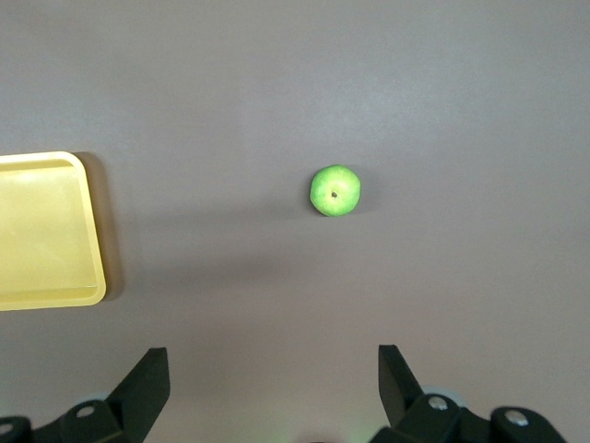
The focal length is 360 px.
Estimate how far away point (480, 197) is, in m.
0.581
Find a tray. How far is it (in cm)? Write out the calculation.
Location: (50, 253)
Edge pixels: (44, 153), (53, 306)
Size in pixels = √((53 − 44)² + (306 − 153)²) = 153 px
Physical size ≈ 26.0 cm
Depth = focal length × physical size / size in pixels = 360 × 26.0 / 153 = 61.2 cm
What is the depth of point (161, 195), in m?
0.601
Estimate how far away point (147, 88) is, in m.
0.567
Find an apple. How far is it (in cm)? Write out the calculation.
Location: (335, 194)
Edge pixels: (335, 164), (335, 216)
Size in pixels = 216 − 164 = 52 px
Physical size ≈ 7.9 cm
Depth = focal length × physical size / size in pixels = 360 × 7.9 / 52 = 54.7 cm
